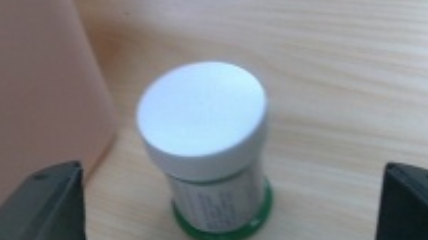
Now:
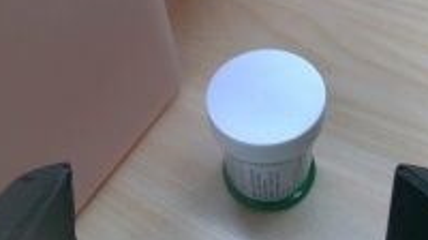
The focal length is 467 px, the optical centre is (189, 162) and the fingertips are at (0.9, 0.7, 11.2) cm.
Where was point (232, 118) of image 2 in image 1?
[168, 134]
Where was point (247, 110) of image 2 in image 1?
[183, 123]
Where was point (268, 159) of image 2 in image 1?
[215, 174]
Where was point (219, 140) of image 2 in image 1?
[157, 161]
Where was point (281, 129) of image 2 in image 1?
[222, 136]
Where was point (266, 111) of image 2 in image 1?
[202, 121]
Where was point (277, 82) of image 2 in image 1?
[211, 91]
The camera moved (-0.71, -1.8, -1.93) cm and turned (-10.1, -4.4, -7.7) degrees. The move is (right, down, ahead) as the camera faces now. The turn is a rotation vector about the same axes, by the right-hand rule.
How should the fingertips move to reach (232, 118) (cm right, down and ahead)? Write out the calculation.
Match in image 1: (168, 134)
Lens distortion: small
Corrected for the turn = (168, 134) rotated by (10.1, 4.4, 7.7) degrees = (213, 50)
Disparity in y = 50 - 118 = -68 px
Pixels from centre = 50 - 162 = -112 px
Depth = (focal length · move down - pixels from centre · move ahead) / disparity = (467 · (-1.8) - (-112) · (-1.93)) / (-68) = (-840.6 - 216.16) / (-68) = -1056.76 / (-68) = 15.5 cm
Right of the camera = (x - centre x) · depth / focal length = (232 - 189) · 15.5 / 467 = 1.4 cm
Down from the camera = (y - centre y) · depth / focal length = (118 - 162) · 15.5 / 467 = -1.5 cm
Offset = (right, down, depth) - fingertips = (1.4, -1.5, 15.5) - (0.9, 0.7, 11.2) = (0.5, -2.2, 4.3) cm
Would the fingertips close on that exact spot? no
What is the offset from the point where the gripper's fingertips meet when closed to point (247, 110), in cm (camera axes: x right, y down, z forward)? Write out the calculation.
Match in image 1: (183, 123)
Lens distortion: small
Corrected for the turn = (183, 123) rotated by (10.1, 4.4, 7.7) degrees = (230, 40)
Disparity in y = 40 - 110 = -70 px
Pixels from centre = 40 - 162 = -122 px
Depth = (focal length · move down - pixels from centre · move ahead) / disparity = (467 · (-1.8) - (-122) · (-1.93)) / (-70) = (-840.6 - 235.46) / (-70) = -1076.06 / (-70) = 15.4 cm
Right of the camera = (x - centre x) · depth / focal length = (247 - 189) · 15.4 / 467 = 1.9 cm
Down from the camera = (y - centre y) · depth / focal length = (110 - 162) · 15.4 / 467 = -1.7 cm
Offset = (right, down, depth) - fingertips = (1.9, -1.7, 15.4) - (0.9, 0.7, 11.2) = (1.0, -2.4, 4.2) cm
Would the fingertips close on that exact spot? no
